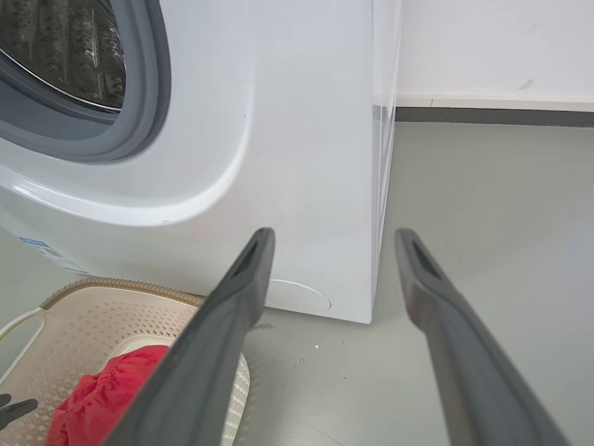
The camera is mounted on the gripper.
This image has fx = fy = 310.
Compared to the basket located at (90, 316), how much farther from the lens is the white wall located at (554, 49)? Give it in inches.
around 3.5 inches
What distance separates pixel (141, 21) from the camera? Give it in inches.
around 7.8 inches
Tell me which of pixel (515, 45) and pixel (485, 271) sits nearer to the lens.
pixel (485, 271)
